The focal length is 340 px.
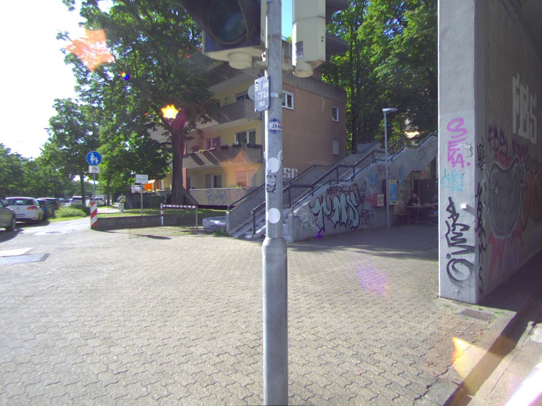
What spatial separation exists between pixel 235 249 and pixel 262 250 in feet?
2.44

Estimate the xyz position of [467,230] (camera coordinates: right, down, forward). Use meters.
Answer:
(2.73, 0.37, 4.63)

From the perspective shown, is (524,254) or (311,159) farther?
(311,159)

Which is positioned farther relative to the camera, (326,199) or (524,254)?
(326,199)

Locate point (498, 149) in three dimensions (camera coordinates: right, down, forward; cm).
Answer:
(364, -82, 530)

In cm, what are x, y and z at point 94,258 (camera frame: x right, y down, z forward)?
(-405, 123, 782)

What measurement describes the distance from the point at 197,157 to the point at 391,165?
51.8ft

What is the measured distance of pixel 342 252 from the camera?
8.04m

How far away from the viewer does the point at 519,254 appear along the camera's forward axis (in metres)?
6.45

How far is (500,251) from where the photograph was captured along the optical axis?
5369 mm

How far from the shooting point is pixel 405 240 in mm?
9895

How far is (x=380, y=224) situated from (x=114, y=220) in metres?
11.5

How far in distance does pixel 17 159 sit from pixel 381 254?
87387 millimetres

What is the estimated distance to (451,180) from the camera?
4746 millimetres

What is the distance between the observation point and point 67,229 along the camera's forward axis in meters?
14.8

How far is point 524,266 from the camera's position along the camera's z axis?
21.9 feet

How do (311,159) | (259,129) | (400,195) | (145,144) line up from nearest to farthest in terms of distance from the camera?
(400,195), (145,144), (259,129), (311,159)

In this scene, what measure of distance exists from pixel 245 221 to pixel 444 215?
858cm

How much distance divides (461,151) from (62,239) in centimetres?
1226

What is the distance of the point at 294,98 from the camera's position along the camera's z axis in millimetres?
1993

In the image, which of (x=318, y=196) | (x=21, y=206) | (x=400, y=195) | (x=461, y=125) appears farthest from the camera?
(x=21, y=206)

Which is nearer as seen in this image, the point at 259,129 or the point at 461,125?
the point at 461,125

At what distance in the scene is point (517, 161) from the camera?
6.40 metres
